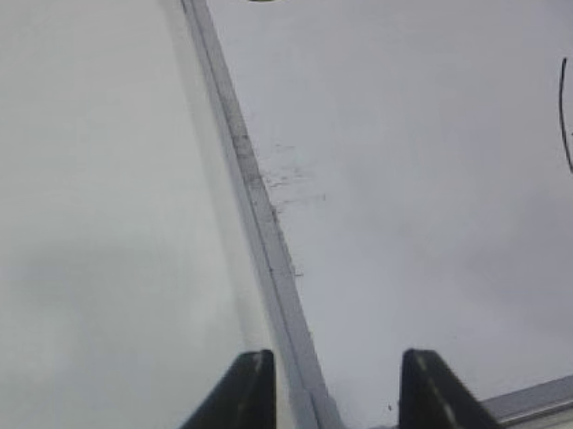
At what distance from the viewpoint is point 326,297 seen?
0.361 m

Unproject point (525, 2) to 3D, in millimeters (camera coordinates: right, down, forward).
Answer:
(183, -163, 509)

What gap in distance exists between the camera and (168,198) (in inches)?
16.51

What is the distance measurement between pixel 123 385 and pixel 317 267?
11.8cm

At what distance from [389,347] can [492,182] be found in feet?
0.426

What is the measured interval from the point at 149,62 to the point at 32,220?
0.157 meters

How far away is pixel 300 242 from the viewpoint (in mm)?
386

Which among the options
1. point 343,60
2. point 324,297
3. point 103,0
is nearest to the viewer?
point 324,297

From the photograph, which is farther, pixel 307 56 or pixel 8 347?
pixel 307 56

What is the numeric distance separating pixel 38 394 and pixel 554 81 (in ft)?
1.217

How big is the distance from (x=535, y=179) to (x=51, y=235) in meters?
0.291

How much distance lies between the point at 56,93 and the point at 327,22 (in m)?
0.204

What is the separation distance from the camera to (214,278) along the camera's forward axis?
1.242 feet

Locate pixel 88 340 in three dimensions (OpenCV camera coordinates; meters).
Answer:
(-0.104, 0.066, 0.360)

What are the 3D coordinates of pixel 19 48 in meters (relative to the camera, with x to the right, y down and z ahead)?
(-0.202, -0.126, 0.530)

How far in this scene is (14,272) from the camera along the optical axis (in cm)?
39.3

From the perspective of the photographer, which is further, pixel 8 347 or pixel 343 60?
pixel 343 60

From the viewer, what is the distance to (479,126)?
432 millimetres

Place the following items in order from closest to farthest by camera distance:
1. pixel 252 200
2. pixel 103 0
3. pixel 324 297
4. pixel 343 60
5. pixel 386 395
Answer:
1. pixel 386 395
2. pixel 324 297
3. pixel 252 200
4. pixel 343 60
5. pixel 103 0

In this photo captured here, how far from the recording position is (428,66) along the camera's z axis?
1.551 ft

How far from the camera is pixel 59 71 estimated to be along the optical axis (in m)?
0.508

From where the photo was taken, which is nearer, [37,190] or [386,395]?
[386,395]

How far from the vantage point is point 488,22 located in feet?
1.633
